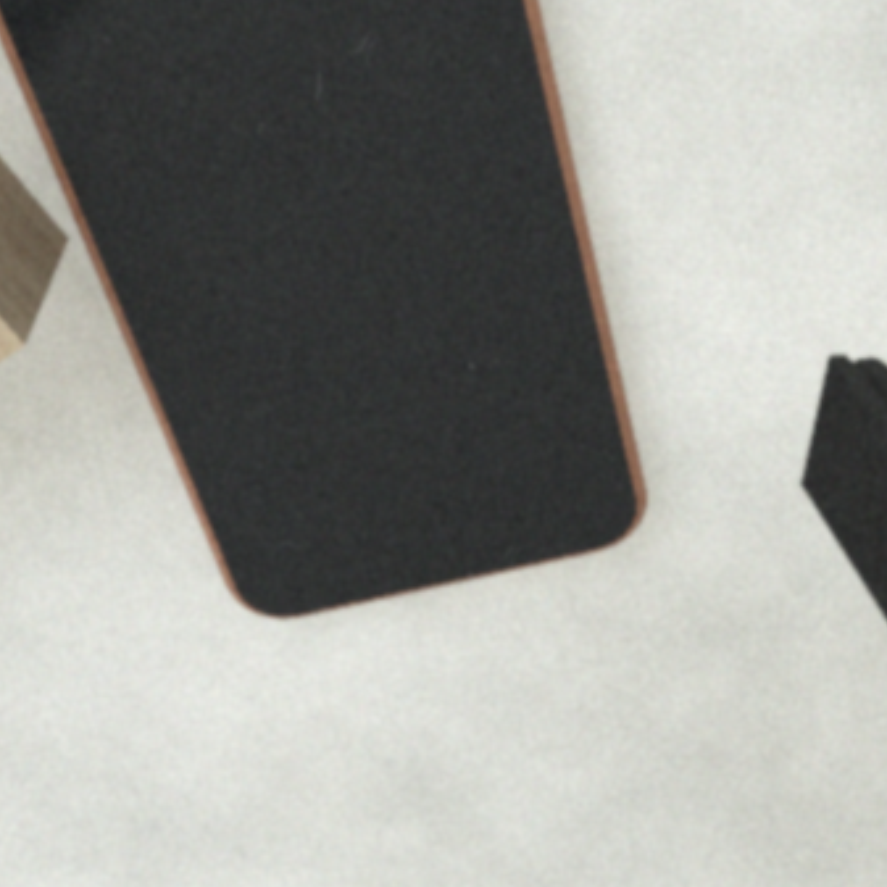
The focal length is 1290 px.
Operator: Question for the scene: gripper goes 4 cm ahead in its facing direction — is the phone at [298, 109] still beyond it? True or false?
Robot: true
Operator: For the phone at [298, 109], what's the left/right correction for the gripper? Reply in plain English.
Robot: About 0.5 cm to the right.
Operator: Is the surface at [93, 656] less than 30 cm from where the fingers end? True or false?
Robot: true
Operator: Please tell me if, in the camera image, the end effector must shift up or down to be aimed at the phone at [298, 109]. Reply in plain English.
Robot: Head up to aim at the phone at [298, 109].
